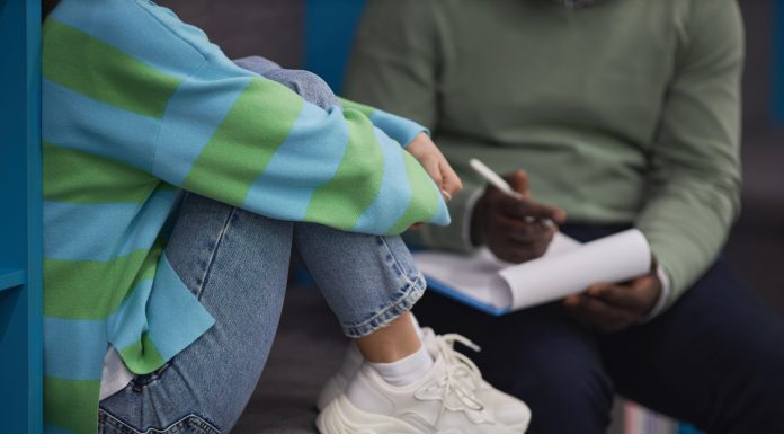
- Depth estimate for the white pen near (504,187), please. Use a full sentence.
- From where the picture was taken, the white pen near (504,187) is about 2.03 m away.
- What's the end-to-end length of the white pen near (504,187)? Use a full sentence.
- Tip to tip, the white pen near (504,187) measures about 0.13 m.
